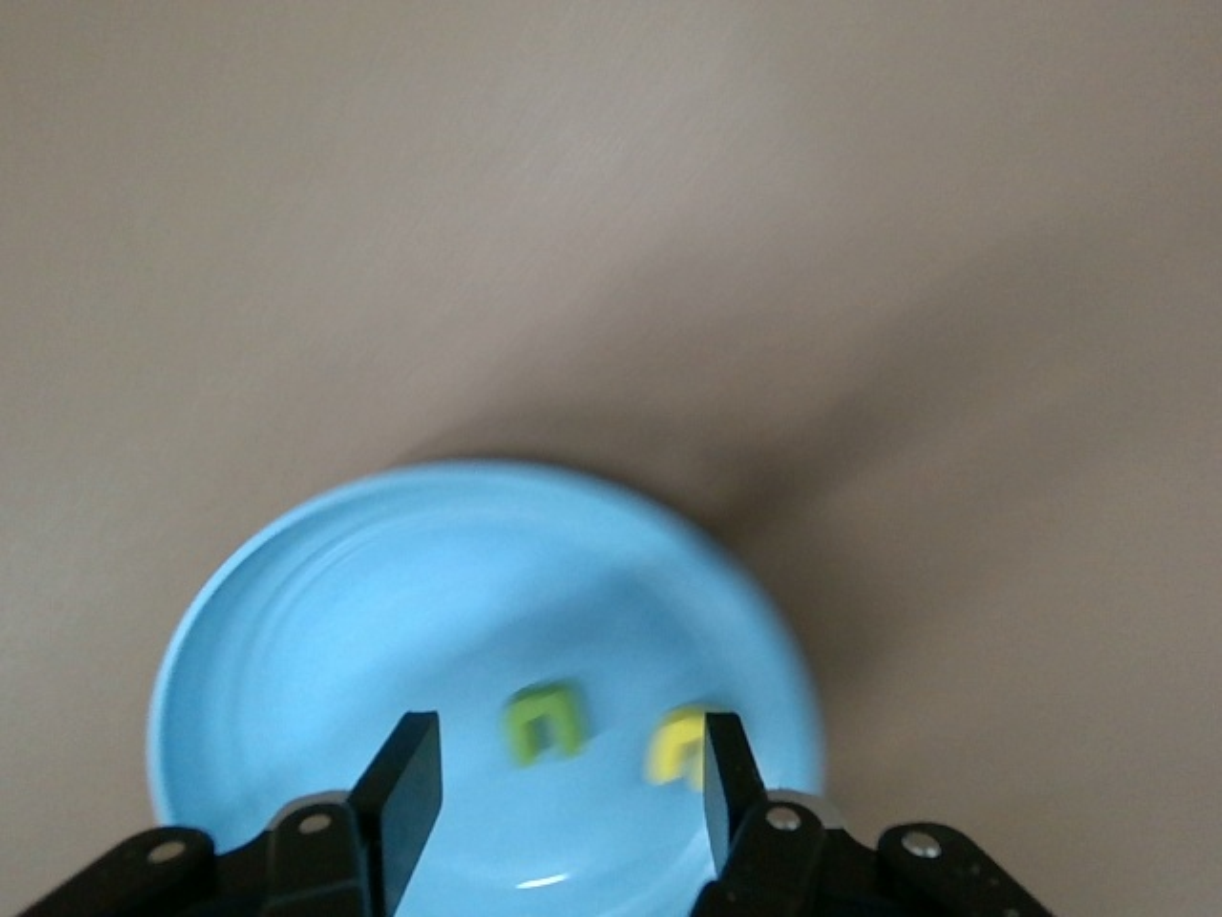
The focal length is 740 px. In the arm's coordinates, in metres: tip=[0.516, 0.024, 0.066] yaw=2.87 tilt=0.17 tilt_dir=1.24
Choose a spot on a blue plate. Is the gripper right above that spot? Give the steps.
Blue plate: pixel (531, 602)
Spot straight below the gripper: (585, 614)
Gap right in the picture ≈ -0.016 m
Gap up in the picture ≈ 0.004 m
Picture right, in the arm's axes = (cos(yaw), sin(yaw)) = (cos(2.87), sin(2.87)) = (-0.963, 0.268)
Picture up, in the arm's axes = (-sin(yaw), cos(yaw)) = (-0.268, -0.963)
Move = gap right × picture right + gap up × picture up = -0.016 × (-0.963, 0.268) + 0.004 × (-0.268, -0.963) = (0.014, -0.008) m
Target = tip + move = (0.516, 0.024) + (0.014, -0.008) = (0.530, 0.016) m
Distance to move = √(0.014² + (-0.008)²) = 0.016 m
Lined up (within 0.02 m)? 0.016 < 0.02, so yes
